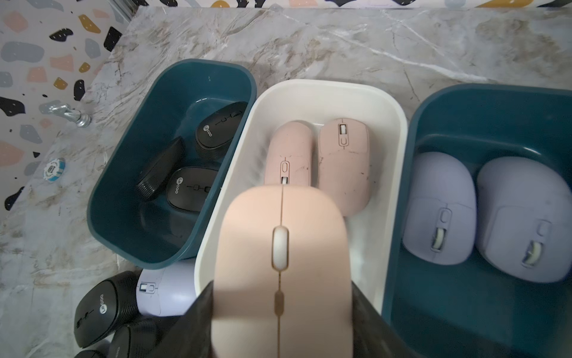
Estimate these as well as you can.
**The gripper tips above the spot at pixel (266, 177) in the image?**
No.

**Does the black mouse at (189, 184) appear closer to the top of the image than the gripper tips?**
Yes.

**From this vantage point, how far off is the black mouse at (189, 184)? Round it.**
Around 0.26 metres.

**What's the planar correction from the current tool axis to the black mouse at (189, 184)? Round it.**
0.12 metres to the left; 0.03 metres down.

